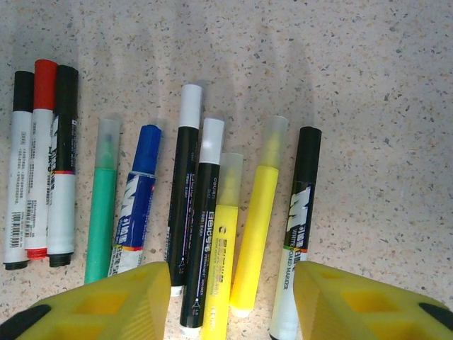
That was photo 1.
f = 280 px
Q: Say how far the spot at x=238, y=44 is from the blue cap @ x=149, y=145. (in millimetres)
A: 101
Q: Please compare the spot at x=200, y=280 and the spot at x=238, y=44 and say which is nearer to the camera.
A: spot at x=200, y=280
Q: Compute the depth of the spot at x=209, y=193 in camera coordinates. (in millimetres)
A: 185
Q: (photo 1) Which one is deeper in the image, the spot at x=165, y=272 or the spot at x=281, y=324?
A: spot at x=281, y=324
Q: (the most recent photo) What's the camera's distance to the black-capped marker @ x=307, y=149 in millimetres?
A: 184
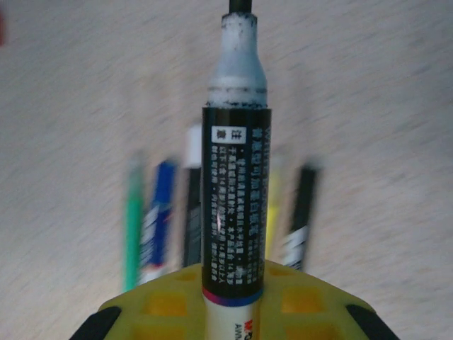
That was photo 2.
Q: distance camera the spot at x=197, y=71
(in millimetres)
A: 224
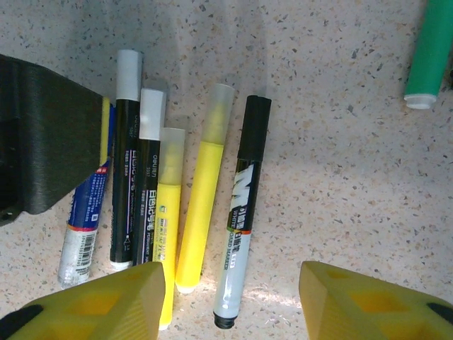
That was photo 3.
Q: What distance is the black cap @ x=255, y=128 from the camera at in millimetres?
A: 163
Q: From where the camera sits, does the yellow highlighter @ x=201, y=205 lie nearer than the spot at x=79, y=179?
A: No.
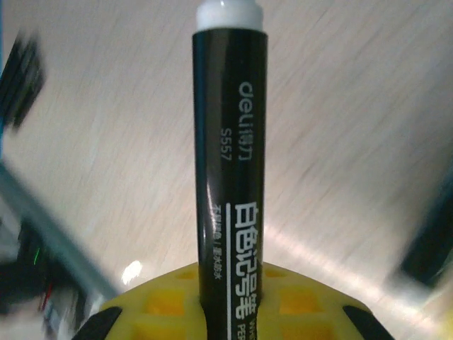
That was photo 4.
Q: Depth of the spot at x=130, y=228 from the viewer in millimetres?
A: 252
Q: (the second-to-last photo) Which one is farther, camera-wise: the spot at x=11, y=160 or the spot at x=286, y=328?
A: spot at x=286, y=328
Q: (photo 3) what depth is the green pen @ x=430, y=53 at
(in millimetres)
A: 144
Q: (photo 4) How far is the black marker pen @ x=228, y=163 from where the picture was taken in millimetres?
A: 54
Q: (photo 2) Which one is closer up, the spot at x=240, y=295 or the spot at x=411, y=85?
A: spot at x=240, y=295
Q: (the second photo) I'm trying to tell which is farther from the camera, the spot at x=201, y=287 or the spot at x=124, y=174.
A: spot at x=124, y=174
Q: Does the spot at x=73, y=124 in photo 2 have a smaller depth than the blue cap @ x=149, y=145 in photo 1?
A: No.
